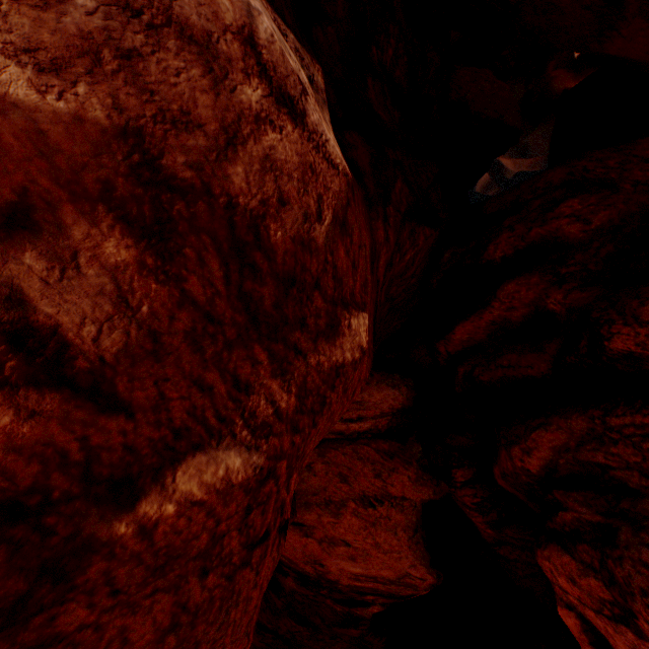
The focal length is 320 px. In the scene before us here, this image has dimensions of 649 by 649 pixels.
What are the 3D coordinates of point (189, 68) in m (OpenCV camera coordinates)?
(-0.88, -1.66, 2.10)

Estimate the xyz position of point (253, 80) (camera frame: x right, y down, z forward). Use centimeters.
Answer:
(-56, -191, 254)

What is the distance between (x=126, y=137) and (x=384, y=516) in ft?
31.6

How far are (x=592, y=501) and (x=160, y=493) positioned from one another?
544cm

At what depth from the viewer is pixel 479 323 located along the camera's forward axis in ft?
22.2

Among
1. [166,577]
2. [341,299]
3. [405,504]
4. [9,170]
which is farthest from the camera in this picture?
[405,504]

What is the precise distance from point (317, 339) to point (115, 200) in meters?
2.04

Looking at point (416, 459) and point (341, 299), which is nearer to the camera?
point (341, 299)

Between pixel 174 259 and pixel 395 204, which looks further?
pixel 395 204

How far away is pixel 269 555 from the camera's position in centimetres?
365

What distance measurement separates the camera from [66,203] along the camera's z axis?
1.60 meters

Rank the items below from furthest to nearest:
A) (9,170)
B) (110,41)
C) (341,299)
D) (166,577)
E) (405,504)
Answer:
(405,504)
(341,299)
(166,577)
(110,41)
(9,170)

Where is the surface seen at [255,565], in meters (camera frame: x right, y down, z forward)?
(-0.71, 2.45, 3.30)

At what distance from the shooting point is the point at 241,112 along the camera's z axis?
94.6 inches

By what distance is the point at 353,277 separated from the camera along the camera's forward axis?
12.8ft

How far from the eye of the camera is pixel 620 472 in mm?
4332

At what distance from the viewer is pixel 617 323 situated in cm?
439

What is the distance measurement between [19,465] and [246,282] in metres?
1.64

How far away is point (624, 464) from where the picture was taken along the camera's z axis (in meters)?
4.29

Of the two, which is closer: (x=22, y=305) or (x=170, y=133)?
(x=22, y=305)

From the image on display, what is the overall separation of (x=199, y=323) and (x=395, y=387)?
25.5 ft

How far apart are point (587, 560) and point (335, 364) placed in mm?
4391

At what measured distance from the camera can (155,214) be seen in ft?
6.35
